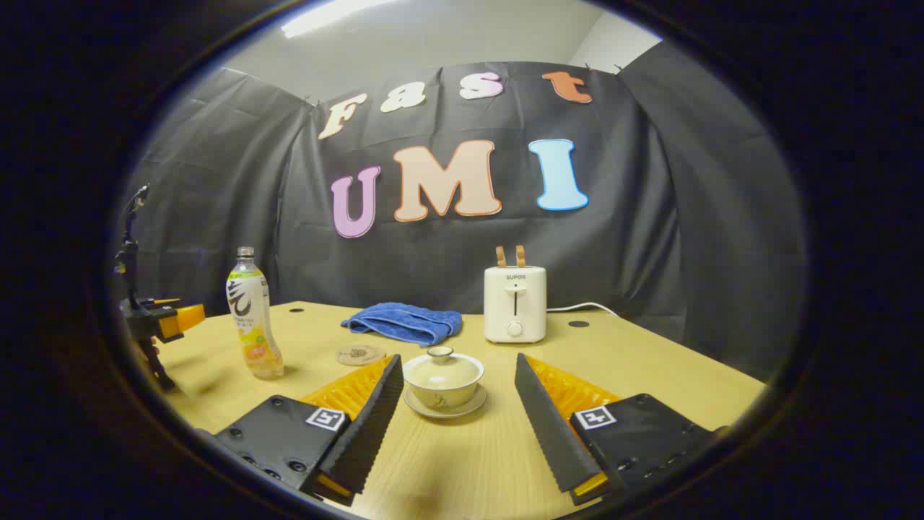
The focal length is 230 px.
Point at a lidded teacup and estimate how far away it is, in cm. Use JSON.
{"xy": [442, 377], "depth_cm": 21.9}
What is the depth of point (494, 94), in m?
0.759
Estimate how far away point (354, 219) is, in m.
0.922
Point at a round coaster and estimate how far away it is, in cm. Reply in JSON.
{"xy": [359, 355], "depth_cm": 38.4}
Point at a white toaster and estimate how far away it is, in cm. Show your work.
Location: (513, 304)
Endpoints: (484, 304), (546, 304)
Span in pixels = 546 - 484 = 62 px
Real span ≈ 13.3 cm
Depth = focal length * real span / span in pixels = 230 * 13.3 / 62 = 49.3 cm
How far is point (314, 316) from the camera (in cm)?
64.2
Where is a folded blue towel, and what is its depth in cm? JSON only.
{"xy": [404, 321], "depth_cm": 52.8}
